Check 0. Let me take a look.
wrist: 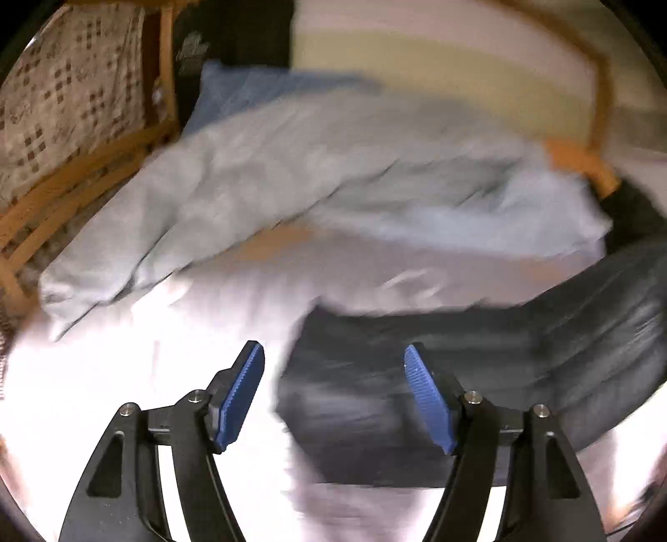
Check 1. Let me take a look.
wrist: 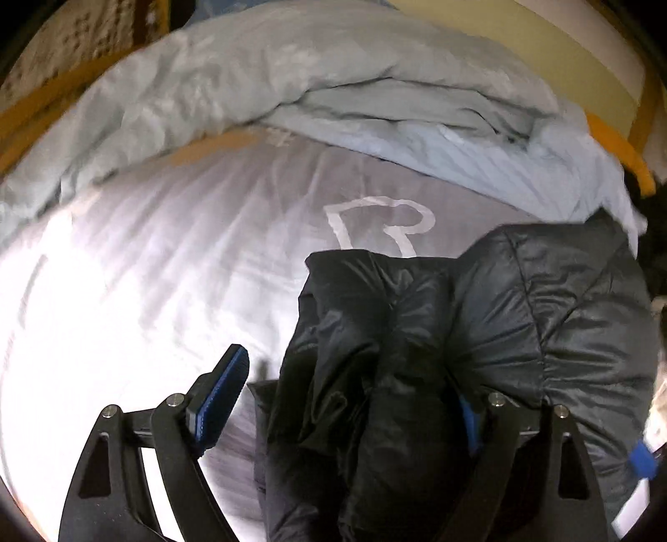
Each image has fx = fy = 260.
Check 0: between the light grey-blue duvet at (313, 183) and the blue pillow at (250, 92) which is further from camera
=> the blue pillow
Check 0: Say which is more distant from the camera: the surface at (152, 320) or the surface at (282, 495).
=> the surface at (152, 320)
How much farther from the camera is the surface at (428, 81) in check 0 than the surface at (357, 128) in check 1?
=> 36.2 cm
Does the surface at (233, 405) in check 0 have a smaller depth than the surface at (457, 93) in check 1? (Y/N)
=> Y
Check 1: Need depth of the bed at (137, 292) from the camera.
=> 15.5 cm
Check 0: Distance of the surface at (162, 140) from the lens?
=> 75.7 cm
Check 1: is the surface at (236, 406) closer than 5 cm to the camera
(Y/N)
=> N
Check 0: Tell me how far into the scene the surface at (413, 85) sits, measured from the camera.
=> 71.3 cm
